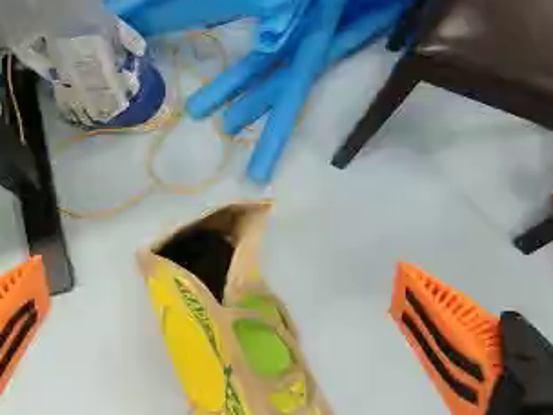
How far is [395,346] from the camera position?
918 mm

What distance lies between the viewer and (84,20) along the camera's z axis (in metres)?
0.709

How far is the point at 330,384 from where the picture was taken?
0.871 meters

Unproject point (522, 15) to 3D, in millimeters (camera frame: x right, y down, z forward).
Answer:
(349, -276, 654)

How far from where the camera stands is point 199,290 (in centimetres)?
60.1

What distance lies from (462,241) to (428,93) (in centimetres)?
38.1

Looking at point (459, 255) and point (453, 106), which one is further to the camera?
point (453, 106)

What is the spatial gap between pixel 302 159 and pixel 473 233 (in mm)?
406

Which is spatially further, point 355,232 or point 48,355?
point 355,232

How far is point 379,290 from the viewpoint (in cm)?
94.9

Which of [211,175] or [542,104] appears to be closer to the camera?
[542,104]

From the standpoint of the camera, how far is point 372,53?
3.779 feet

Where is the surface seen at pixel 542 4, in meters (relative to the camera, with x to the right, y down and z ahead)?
(0.385, -0.297, 0.668)

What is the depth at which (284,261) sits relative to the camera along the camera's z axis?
93.4 cm

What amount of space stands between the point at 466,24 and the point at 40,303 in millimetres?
655

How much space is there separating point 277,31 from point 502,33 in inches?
12.50

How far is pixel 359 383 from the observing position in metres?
0.883

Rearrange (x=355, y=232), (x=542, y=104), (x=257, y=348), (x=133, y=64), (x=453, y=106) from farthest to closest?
(x=453, y=106), (x=355, y=232), (x=133, y=64), (x=257, y=348), (x=542, y=104)

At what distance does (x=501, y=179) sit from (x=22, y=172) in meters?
1.030

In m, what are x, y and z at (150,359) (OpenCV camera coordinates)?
(-0.243, 0.290, 0.826)

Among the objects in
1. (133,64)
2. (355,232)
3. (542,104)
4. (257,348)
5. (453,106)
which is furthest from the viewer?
(453,106)

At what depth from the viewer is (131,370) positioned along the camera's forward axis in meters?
0.814

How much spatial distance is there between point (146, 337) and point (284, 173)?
0.456 metres
